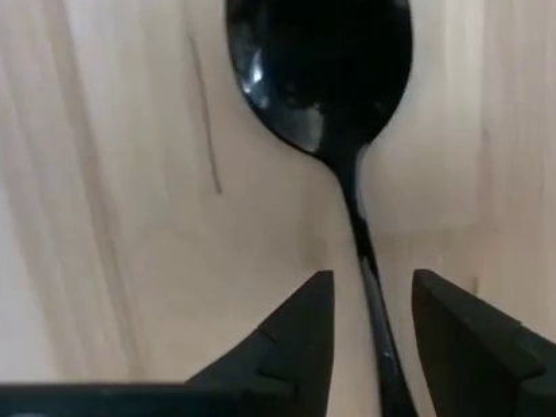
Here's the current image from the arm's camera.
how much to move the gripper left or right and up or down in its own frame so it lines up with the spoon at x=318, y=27 left: 1.4 cm, then up: 6.1 cm
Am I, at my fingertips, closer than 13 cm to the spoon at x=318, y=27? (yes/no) yes
